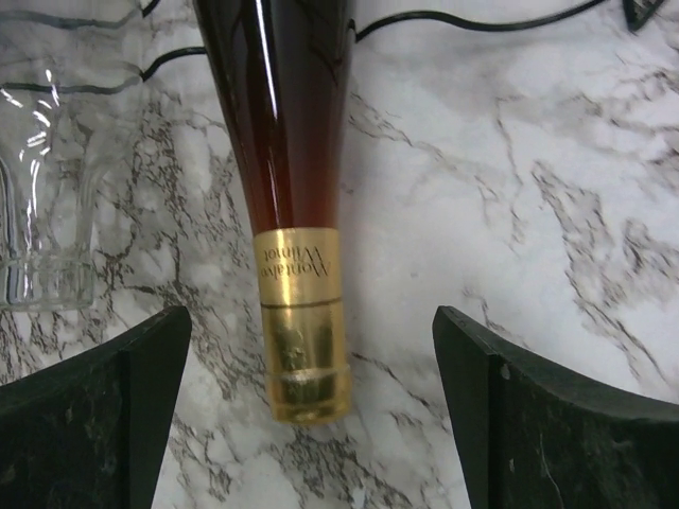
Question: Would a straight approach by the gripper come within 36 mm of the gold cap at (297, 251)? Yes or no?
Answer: yes

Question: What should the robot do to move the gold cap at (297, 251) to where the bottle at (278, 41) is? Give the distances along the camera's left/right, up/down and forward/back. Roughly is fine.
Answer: 7 mm to the left, 69 mm up and 4 mm forward

